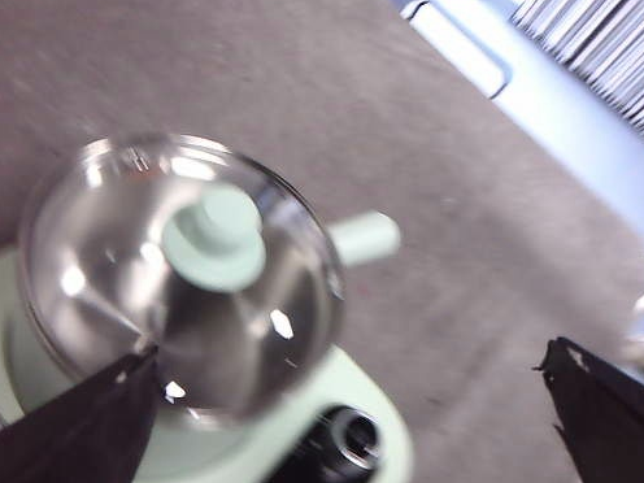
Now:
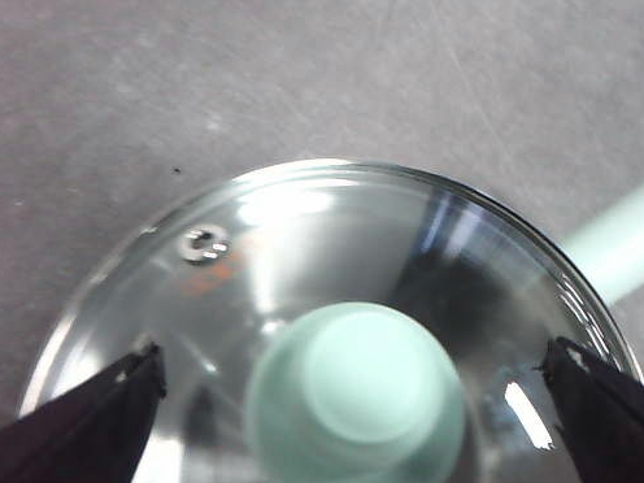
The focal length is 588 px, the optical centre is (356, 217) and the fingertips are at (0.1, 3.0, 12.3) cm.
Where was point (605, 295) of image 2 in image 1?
[341, 261]
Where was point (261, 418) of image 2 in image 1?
[170, 234]
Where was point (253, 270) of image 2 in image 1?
[159, 184]
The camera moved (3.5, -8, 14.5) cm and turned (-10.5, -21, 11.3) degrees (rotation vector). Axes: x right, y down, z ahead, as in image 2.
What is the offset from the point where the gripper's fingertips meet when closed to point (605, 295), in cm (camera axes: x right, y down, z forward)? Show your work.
Match in image 1: (341, 261)
Lens distortion: small
Without the rotation = (341, 261) rotated by (10.5, 21, -11.3) degrees = (563, 131)
Shift in y = 131 - 295 = -164 px
Pixels from centre = 131 - 217 = -86 px
Depth = (focal length * move down - pixels from centre * move ahead) / shift = (588 * (-8) - (-86) * 14.5) / (-164) = (-4704 - (-1247)) / (-164) = -3457 / (-164) = 21.1 cm
Right of the camera = (x - centre x) * depth / focal length = (605 - 356) * 21.1 / 588 = 8.9 cm
Down from the camera = (y - centre y) * depth / focal length = (295 - 217) * 21.1 / 588 = 2.8 cm
Offset = (right, down, depth) - fingertips = (8.9, 2.8, 21.1) - (0.1, 3.0, 12.3) = (8.8, -0.2, 8.8) cm
Would the fingertips close on that exact spot? no
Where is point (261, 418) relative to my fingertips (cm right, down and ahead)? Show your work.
Match in image 1: (170, 234)
Lens distortion: small
Without the rotation = (170, 234) rotated by (10.5, 21, -11.3) degrees = (386, 141)
Shift in y = 141 - 418 = -277 px
Pixels from centre = 141 - 217 = -76 px
Depth = (focal length * move down - pixels from centre * move ahead) / shift = (588 * (-8) - (-76) * 14.5) / (-277) = (-4704 - (-1102)) / (-277) = -3602 / (-277) = 13.0 cm
Right of the camera = (x - centre x) * depth / focal length = (261 - 356) * 13.0 / 588 = -2.1 cm
Down from the camera = (y - centre y) * depth / focal length = (418 - 217) * 13.0 / 588 = 4.4 cm
Offset = (right, down, depth) - fingertips = (-2.1, 4.4, 13.0) - (0.1, 3.0, 12.3) = (-2.2, 1.4, 0.7) cm
Would the fingertips close on that exact spot? maybe
